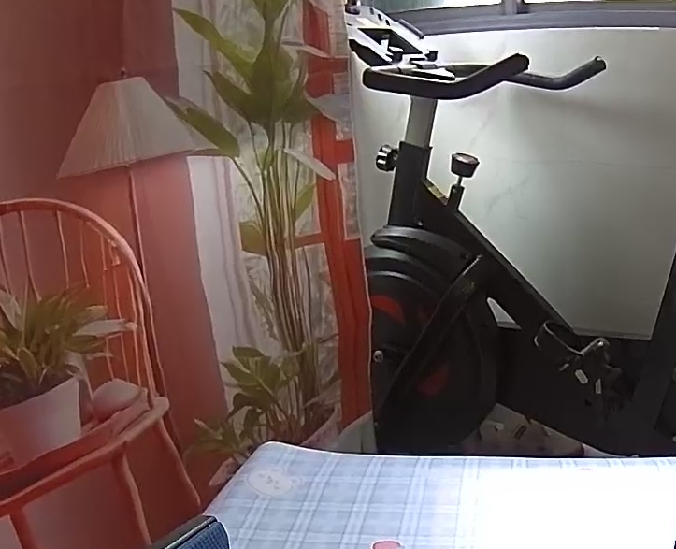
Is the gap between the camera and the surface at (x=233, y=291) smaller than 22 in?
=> No
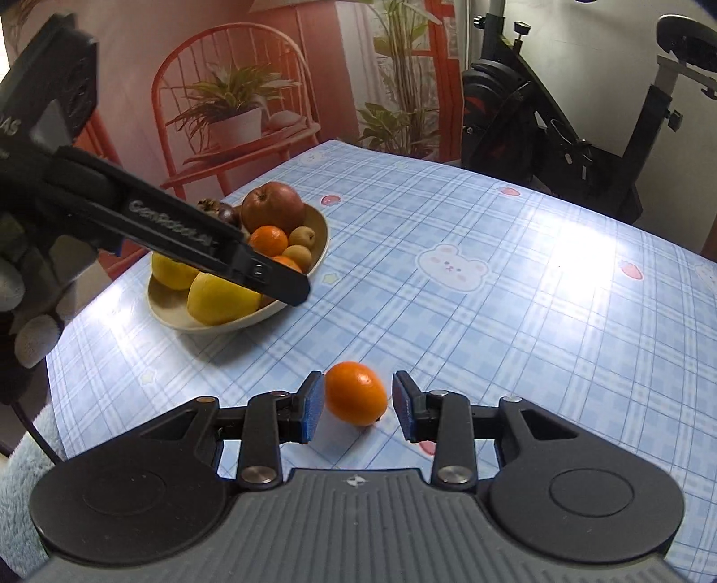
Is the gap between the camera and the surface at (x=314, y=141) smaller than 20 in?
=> No
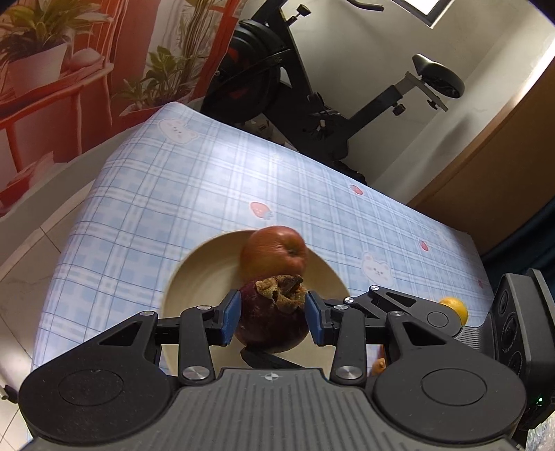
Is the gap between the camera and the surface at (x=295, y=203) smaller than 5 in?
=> No
